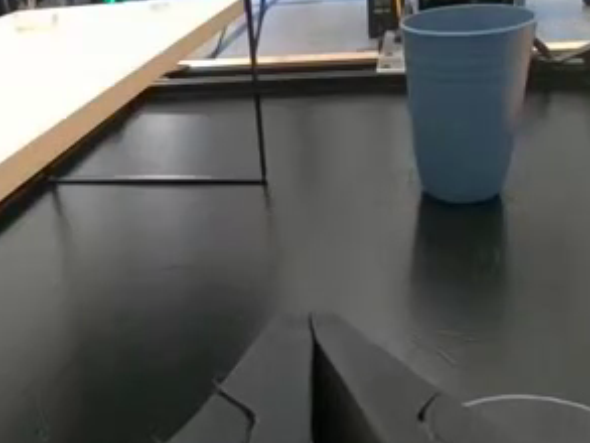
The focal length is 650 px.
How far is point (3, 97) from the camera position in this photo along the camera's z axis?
0.282m

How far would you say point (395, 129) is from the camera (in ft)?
1.989

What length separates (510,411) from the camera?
11.58 inches

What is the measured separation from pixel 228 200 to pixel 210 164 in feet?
0.265

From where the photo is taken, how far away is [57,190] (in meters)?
0.564

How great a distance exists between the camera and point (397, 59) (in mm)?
776

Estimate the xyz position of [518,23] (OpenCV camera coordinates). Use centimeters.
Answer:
(14.8, -13.2, 44.5)

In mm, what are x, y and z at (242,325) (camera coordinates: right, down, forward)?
(-30, 59, 368)

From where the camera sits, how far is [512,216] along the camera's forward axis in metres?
0.448

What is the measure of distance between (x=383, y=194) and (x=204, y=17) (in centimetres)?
18.5

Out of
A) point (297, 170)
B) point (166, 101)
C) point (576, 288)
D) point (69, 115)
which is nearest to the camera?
point (69, 115)

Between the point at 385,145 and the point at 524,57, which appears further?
the point at 385,145

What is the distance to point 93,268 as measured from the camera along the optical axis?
438mm

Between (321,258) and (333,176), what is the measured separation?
0.128 meters

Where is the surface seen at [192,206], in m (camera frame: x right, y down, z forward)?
(-0.082, -0.012, 0.510)

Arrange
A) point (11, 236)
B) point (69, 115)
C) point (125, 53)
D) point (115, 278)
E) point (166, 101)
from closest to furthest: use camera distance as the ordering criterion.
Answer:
point (69, 115), point (125, 53), point (115, 278), point (11, 236), point (166, 101)

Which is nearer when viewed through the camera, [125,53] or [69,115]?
[69,115]

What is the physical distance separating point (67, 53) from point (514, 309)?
11.10 inches

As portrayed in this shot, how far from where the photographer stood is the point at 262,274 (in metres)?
0.411

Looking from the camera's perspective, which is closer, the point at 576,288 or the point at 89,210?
the point at 576,288

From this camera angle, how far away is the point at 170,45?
35.3 centimetres

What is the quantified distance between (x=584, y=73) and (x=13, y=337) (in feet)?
1.976

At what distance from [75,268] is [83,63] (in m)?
0.166
